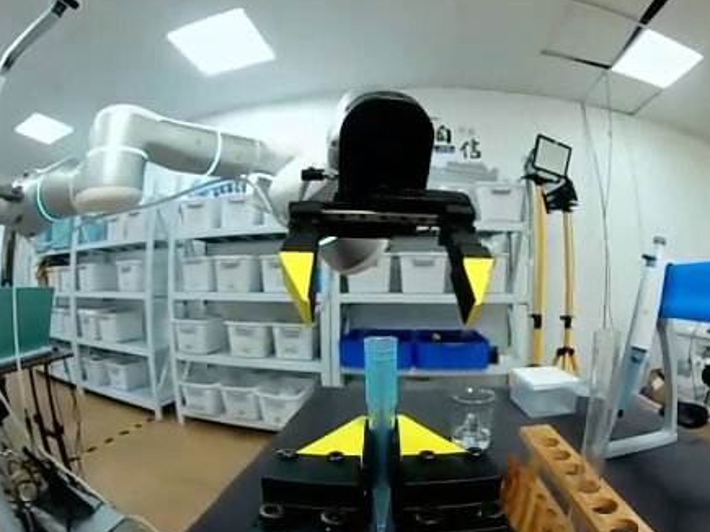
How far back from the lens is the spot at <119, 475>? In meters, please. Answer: About 1.288 meters.
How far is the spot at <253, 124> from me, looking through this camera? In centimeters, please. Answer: Looks like 276.7 centimeters.
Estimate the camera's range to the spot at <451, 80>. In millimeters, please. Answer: About 2401 millimeters from the camera.
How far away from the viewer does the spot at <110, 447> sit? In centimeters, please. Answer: Depth: 155.5 centimeters.
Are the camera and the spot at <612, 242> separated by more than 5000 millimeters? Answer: no
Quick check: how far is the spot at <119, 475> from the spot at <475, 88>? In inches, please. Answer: About 143.3 inches apart.
